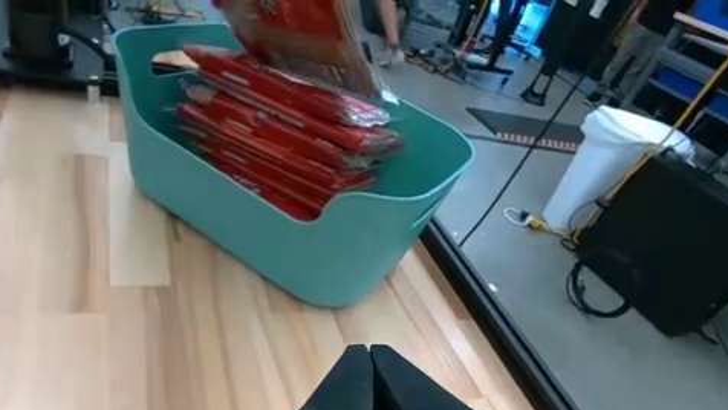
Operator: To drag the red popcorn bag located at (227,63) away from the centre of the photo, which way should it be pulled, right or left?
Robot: left
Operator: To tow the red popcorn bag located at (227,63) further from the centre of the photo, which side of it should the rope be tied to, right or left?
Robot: left
